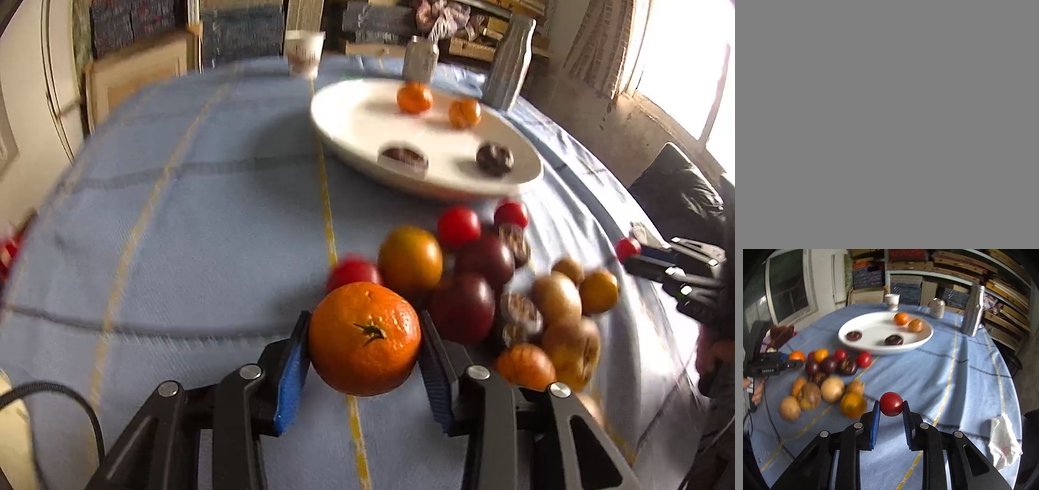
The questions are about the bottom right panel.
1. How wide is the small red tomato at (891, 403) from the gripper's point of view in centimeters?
2.4 centimetres
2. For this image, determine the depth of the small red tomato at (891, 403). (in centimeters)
10.9 centimetres
